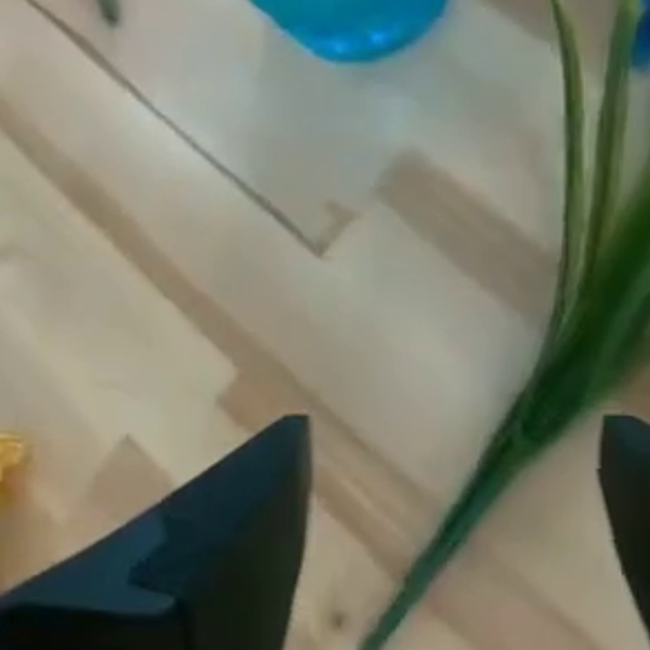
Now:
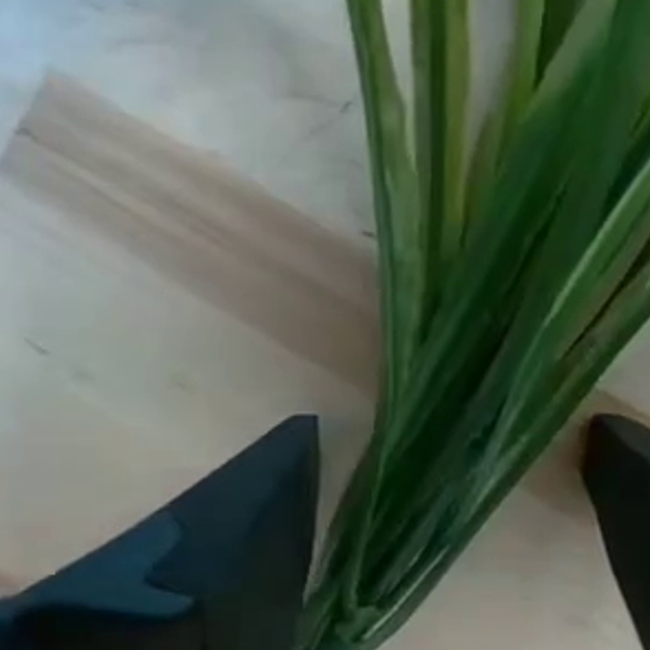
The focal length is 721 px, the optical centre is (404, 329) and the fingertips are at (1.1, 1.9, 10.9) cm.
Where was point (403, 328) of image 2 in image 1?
[566, 301]
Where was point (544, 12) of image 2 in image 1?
out of view
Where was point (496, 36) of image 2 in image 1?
[649, 153]
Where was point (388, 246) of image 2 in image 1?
[565, 257]
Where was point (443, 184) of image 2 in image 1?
[601, 226]
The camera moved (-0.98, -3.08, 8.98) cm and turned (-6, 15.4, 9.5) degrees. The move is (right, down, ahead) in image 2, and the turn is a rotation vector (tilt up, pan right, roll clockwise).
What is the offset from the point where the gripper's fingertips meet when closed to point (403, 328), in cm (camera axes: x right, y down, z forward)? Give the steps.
Match in image 1: (566, 301)
Lens distortion: small
With the camera's turn undone = (566, 301) rotated by (6, -15.4, -9.5) degrees = (358, 216)
Disparity in y = 216 - 328 = -112 px
Pixels from centre = 216 - 329 = -113 px
Depth = (focal length × move down - pixels from centre × move ahead) / disparity = (721 × (-3.08) - (-113) × 8.98) / (-112) = (-2220.68 - (-1014.74)) / (-112) = -1205.94 / (-112) = 10.8 cm
Right of the camera = (x - centre x) × depth / focal length = (403 - 404) × 10.8 / 721 = 0.0 cm
Down from the camera = (y - centre y) × depth / focal length = (328 - 329) × 10.8 / 721 = 0.0 cm
Offset = (right, down, depth) - fingertips = (0.0, 0.0, 10.8) - (1.1, 1.9, 10.9) = (-1.1, -1.9, -0.1) cm
Between the fingers? maybe
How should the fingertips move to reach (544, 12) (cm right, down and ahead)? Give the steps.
Match in image 1: out of view, so can't triangulate
Depth ≈ 10.0 cm
Right of the camera = (x - centre x) × depth / focal length = (544 - 404) × 10.0 / 721 = 1.9 cm
Down from the camera = (y - centre y) × depth / focal length = (12 - 329) × 10.0 / 721 = -4.4 cm
Offset = (right, down, depth) - fingertips = (1.9, -4.4, 10.0) - (1.1, 1.9, 10.9) = (0.8, -6.3, -0.9) cm
Between the fingers? no
